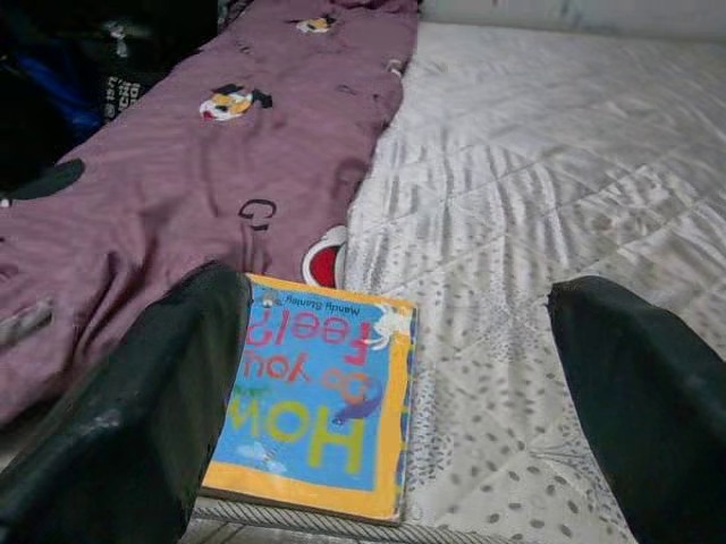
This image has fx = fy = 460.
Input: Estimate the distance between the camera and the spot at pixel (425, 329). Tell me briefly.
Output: Roughly 431 mm.
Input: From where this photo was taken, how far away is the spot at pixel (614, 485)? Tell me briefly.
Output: The spot at pixel (614, 485) sits about 78 mm away.
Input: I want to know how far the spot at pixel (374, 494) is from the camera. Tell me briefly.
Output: I'd say 305 mm.
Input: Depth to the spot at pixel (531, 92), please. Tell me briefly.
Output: Depth: 899 mm.
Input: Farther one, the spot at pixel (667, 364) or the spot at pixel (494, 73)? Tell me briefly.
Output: The spot at pixel (494, 73), I'd say.
